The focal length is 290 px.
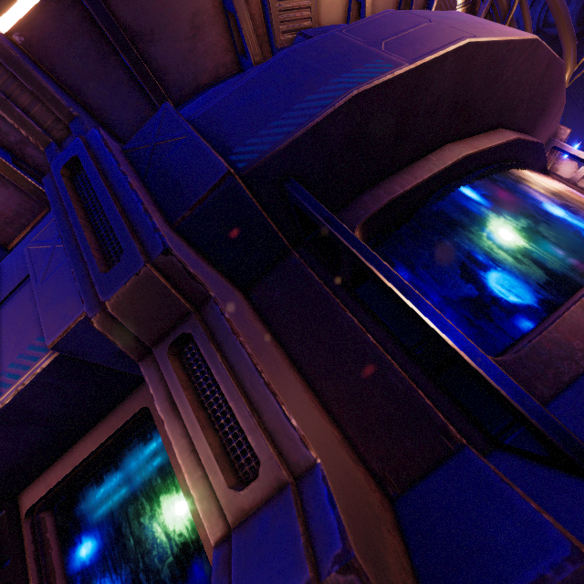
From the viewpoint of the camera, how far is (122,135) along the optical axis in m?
2.26

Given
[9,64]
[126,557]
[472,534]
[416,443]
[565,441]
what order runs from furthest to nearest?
[126,557]
[9,64]
[416,443]
[565,441]
[472,534]

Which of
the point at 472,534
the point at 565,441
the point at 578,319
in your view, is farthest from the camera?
the point at 578,319

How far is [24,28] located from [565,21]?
26.3 ft

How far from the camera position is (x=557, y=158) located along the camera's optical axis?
160 inches

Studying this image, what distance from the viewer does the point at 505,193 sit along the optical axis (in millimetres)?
2080

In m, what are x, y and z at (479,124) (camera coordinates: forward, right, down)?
(2.13, 1.37, -1.22)

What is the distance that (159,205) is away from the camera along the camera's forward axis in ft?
4.48

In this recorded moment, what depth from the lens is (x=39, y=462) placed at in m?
1.95

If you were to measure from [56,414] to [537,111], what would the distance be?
175 inches

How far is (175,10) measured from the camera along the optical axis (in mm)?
2027

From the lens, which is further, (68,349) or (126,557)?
(126,557)

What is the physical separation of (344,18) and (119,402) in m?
3.68

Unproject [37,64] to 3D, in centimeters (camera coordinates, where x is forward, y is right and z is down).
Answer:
(188, -164, -146)

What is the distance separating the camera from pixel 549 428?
2.87 ft

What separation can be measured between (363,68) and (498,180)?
4.48 ft

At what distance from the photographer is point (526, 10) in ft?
19.5

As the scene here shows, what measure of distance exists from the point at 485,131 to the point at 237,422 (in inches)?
105

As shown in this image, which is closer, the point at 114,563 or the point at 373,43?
the point at 373,43

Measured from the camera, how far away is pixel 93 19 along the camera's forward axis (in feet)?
6.15

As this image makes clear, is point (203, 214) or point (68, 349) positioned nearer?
point (203, 214)

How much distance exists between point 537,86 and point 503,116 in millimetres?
480

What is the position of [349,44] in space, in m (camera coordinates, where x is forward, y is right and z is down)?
(1.72, 0.34, -1.46)
